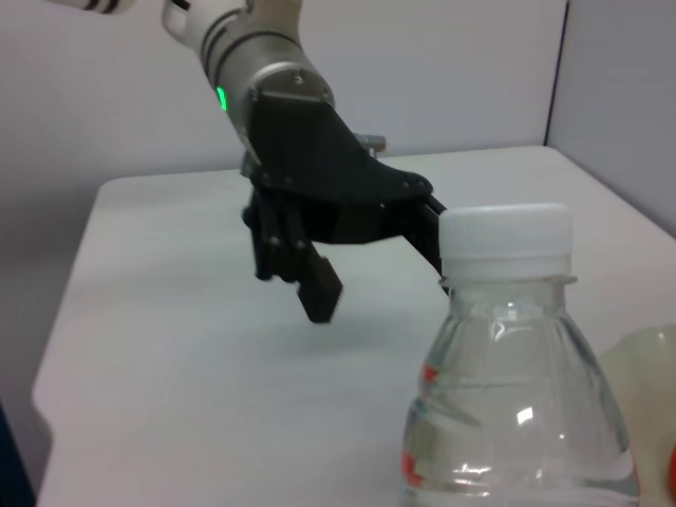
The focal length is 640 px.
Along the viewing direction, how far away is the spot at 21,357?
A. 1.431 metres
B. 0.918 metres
B. 0.918 metres
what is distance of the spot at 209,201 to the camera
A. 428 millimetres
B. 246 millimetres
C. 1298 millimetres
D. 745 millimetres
D. 745 millimetres
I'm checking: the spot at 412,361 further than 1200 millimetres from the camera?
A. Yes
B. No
B. No
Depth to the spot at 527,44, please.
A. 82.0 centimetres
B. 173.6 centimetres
A. 82.0 centimetres
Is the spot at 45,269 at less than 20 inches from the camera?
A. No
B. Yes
A. No
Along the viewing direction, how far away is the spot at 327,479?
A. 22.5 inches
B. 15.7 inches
B. 15.7 inches
